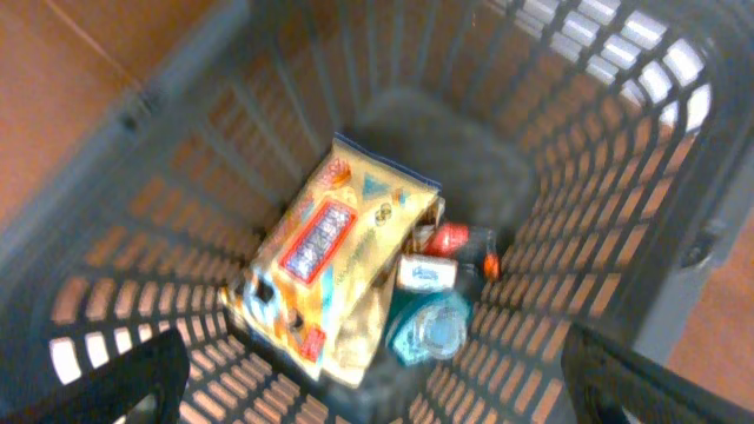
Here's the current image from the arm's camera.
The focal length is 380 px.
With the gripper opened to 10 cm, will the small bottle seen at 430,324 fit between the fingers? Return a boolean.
true

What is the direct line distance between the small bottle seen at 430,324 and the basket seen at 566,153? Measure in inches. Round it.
It comes to 9 in.

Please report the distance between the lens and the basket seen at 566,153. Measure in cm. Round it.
Looks like 40 cm.

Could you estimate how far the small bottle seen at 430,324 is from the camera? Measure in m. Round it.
Maybe 0.38 m.

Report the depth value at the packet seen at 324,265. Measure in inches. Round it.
It's 14 in away.

